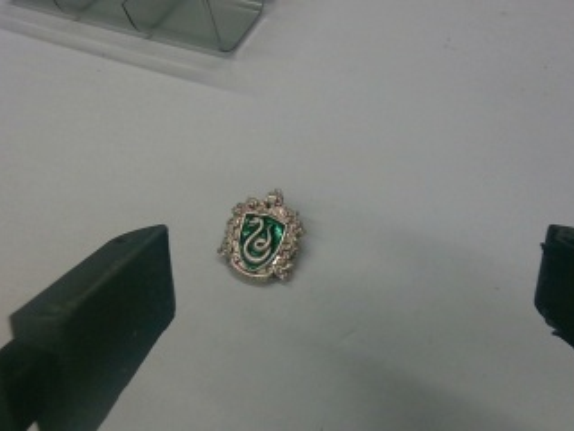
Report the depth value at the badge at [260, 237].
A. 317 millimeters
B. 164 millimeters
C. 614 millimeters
B.
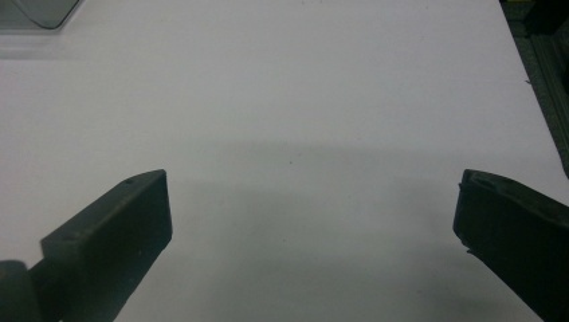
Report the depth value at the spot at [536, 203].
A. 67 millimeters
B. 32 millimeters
A.
